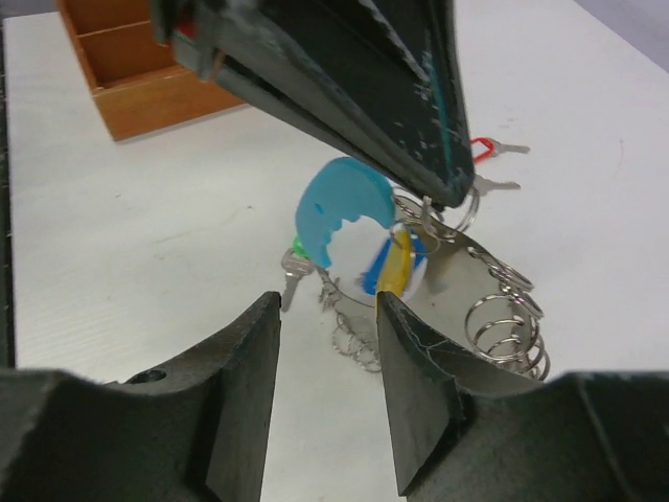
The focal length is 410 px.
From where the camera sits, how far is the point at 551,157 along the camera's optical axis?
391mm

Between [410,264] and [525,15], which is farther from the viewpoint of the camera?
[525,15]

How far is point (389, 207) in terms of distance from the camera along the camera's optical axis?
15.8 cm

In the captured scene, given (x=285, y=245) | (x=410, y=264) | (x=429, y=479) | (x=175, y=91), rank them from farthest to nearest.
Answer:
(x=175, y=91)
(x=285, y=245)
(x=410, y=264)
(x=429, y=479)

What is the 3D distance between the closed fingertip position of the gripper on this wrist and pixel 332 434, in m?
0.13

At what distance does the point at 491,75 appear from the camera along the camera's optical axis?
454mm

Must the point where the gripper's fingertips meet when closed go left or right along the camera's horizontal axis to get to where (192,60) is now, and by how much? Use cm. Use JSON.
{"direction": "left", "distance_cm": 3.5}

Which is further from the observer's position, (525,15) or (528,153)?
(525,15)

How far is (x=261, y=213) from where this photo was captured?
32.9cm

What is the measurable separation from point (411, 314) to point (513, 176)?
12.07 inches

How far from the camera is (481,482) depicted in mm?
56

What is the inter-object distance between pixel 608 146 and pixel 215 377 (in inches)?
18.26

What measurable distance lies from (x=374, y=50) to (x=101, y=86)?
39.2cm

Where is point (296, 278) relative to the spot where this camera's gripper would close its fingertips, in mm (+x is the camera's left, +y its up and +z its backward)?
(26, -2, -150)

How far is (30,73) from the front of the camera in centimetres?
39.9

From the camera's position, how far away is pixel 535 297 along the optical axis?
30.7 centimetres

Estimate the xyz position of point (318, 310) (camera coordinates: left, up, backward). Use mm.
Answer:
(11, -41, -289)

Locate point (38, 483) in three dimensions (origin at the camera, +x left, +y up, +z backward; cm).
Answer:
(2.3, -1.8, -3.1)

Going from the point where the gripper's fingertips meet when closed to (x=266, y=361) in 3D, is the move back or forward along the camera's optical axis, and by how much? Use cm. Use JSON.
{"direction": "back", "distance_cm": 4.0}

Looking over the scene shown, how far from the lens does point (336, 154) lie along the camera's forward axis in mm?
370

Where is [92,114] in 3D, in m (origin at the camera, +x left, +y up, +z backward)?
(0.225, 0.128, -0.376)

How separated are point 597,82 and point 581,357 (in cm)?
34.8

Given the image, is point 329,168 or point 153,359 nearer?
point 329,168

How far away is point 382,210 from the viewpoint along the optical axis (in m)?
0.16

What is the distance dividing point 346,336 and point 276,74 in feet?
0.70

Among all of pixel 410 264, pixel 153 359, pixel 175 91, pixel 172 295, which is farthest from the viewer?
pixel 175 91
